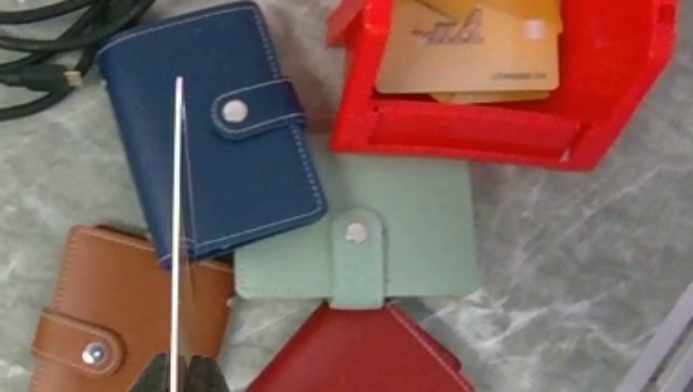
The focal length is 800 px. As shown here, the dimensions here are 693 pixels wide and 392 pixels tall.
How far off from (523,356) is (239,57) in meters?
0.20

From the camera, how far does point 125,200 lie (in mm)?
357

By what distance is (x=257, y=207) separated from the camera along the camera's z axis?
32.6 centimetres

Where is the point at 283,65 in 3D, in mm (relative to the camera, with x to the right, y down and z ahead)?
(-30, -60, 377)

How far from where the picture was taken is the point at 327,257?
345 millimetres

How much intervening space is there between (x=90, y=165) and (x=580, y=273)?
0.790 ft

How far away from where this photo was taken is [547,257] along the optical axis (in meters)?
0.41

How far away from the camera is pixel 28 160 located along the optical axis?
0.35 m

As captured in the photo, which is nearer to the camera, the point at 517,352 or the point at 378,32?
the point at 378,32

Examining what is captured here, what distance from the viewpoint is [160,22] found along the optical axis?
1.127 feet

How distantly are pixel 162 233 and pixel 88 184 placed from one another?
54 mm

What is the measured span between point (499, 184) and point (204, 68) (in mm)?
153

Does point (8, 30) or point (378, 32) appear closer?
point (378, 32)

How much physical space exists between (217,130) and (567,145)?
0.15 m

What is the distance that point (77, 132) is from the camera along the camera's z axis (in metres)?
0.35

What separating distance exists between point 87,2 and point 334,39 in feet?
0.36

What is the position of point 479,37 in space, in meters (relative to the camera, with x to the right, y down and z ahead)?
(0.058, -0.071, 0.385)

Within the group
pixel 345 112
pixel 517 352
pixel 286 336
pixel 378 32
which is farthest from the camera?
pixel 517 352

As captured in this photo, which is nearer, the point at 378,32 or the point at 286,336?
the point at 378,32

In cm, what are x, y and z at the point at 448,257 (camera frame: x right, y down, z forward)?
(4.3, 2.7, 35.5)

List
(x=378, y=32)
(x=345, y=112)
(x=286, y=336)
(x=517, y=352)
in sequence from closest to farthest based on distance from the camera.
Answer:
(x=378, y=32)
(x=345, y=112)
(x=286, y=336)
(x=517, y=352)

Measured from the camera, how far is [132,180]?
358 mm

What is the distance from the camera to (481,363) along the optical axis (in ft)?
1.29
